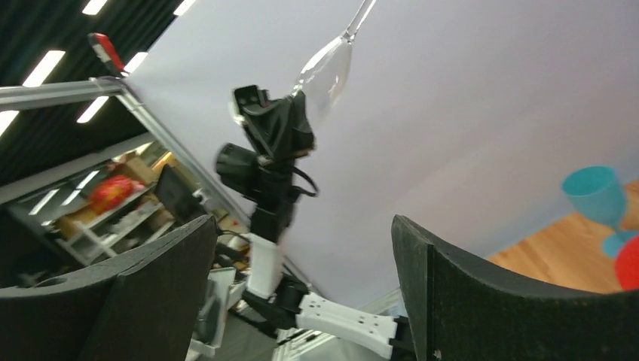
nearer item, pixel (75, 139) vs pixel (451, 143): pixel (451, 143)
pixel (99, 110) depth estimate (centimeters): 377
camera proximity pixel (508, 120) vs pixel (73, 116): pixel (508, 120)
distance camera to pixel (47, 114) (centimeters): 312
pixel (276, 277) depth value (centimeters): 63
pixel (75, 139) distance from pixel (451, 143) (centimeters): 450
est. distance pixel (47, 114) to pixel (508, 120) (centimeters): 390
